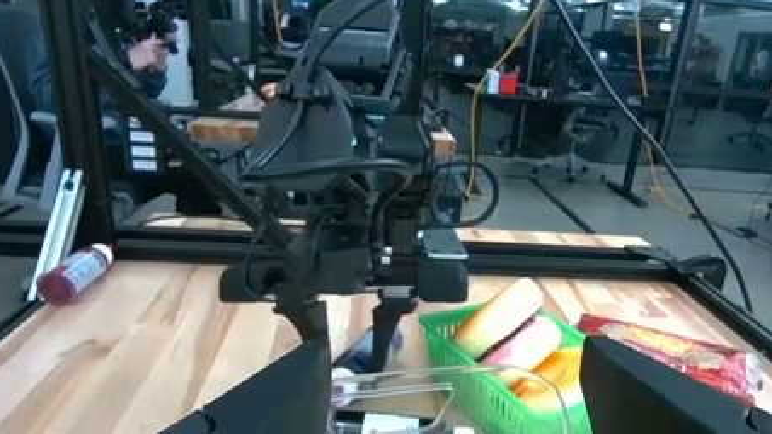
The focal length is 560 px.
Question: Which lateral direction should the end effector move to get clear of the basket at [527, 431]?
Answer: Left.

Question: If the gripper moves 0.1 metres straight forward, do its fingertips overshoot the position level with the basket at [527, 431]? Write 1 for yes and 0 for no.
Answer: 0

